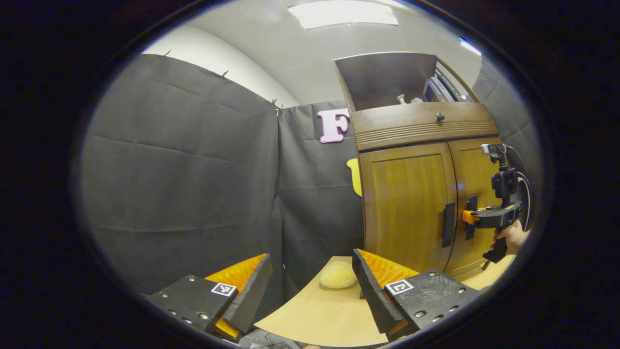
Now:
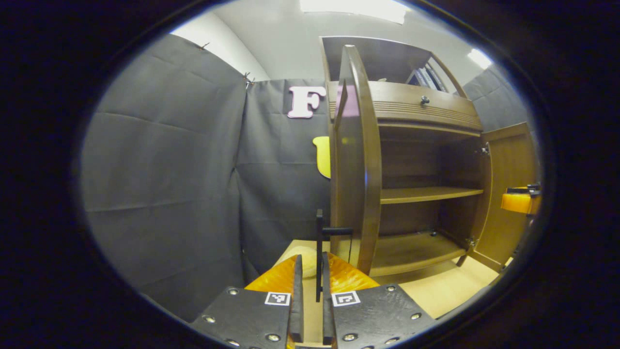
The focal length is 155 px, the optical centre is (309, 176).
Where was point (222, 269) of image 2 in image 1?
hidden
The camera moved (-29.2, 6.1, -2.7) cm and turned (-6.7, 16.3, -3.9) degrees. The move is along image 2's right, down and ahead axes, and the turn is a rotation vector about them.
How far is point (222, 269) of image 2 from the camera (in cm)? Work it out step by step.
In image 1: hidden, so can't triangulate
Depth ≈ 66.6 cm
